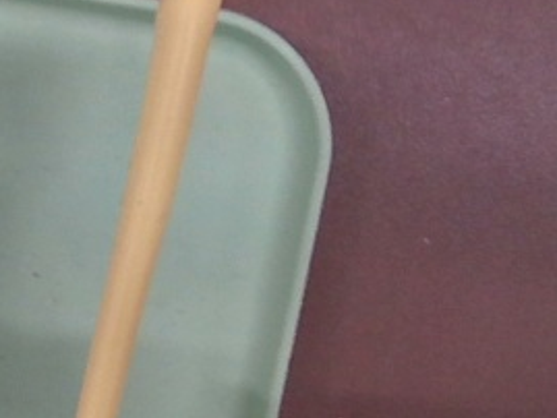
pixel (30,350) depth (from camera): 214 mm.
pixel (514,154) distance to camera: 226 mm.
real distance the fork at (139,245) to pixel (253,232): 100 mm.
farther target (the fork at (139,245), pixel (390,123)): Pixel (390,123).
